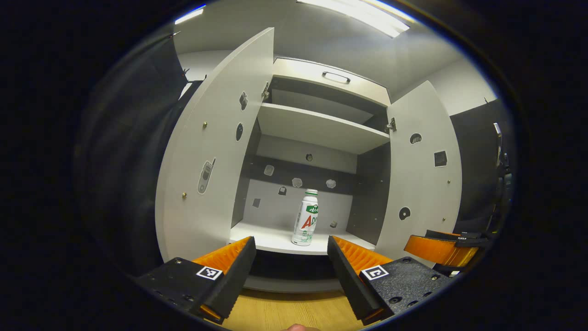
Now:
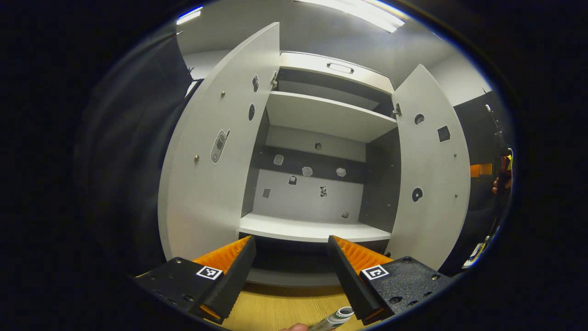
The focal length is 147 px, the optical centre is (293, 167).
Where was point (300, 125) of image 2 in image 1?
[291, 135]
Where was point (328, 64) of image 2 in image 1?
[323, 73]
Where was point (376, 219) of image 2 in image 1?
[363, 230]
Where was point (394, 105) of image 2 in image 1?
[389, 118]
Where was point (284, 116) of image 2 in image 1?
[275, 126]
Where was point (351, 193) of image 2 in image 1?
[340, 204]
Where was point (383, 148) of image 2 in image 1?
[374, 162]
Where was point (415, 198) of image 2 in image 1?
[402, 217]
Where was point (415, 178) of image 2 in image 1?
[404, 197]
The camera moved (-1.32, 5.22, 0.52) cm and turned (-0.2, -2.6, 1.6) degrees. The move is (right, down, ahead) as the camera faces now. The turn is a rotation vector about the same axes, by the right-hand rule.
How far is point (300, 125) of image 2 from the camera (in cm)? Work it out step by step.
Match in image 1: (291, 135)
Lens distortion: too large to triangulate
Depth by eye ≈ 62.3 cm
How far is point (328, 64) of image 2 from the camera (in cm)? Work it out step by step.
Match in image 1: (323, 73)
Lens distortion: too large to triangulate
Depth by eye ≈ 43.8 cm
